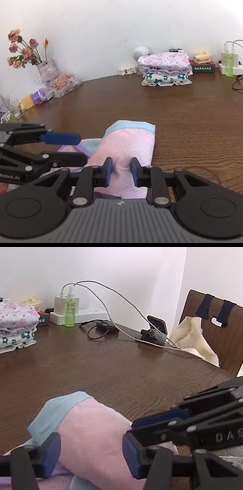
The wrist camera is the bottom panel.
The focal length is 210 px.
How far would I have to move to get from the phone at (157, 323) to the chair at (221, 331) in a straight line? I need it in mm.
Answer: About 446 millimetres apart.
How far would I have to move to get from the spot at (209, 373) to the green bottle at (70, 311) in a straight line? I need it in mm.
Answer: About 437 millimetres apart.
How far would I have to move to get from the spot at (167, 340) to the spot at (146, 270) in a straight line? I need it in mm.
Answer: About 564 millimetres apart.
How far would I have to move to get from the spot at (211, 422) to the spot at (114, 315) in a straight line? I need it in mm.
Answer: About 885 millimetres apart.
How far would I have to move to get from the spot at (95, 354) to the spot at (231, 358) in a straight line? I need it in mm.
Answer: About 682 millimetres apart.
In terms of distance to the camera, which is greater: the phone at (157, 323) or the chair at (221, 331)?
Answer: the chair
